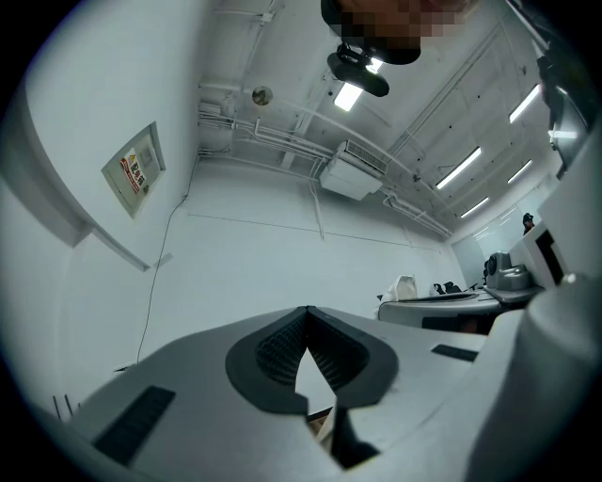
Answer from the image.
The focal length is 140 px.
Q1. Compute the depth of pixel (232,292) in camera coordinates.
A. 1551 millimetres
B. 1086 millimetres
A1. B

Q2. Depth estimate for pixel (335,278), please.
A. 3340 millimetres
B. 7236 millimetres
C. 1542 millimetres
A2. C

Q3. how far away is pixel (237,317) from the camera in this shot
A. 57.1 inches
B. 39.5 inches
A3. B

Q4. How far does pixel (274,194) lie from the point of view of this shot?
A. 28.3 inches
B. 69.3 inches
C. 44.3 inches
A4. B

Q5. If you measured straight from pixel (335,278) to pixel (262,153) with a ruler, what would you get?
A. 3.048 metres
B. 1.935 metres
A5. B

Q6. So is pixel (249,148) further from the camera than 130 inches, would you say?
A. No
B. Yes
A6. A

